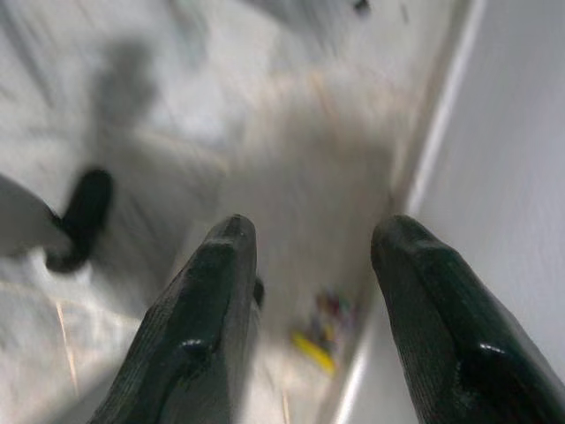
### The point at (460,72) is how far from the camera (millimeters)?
About 592mm.

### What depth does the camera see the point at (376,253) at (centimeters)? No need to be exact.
Somewhere near 10cm.

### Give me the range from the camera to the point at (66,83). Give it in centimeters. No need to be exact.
64cm.

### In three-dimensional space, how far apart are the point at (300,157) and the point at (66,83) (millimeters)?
approx 440mm

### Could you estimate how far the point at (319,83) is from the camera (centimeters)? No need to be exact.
Depth: 69cm.

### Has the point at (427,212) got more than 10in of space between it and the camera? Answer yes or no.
Yes.

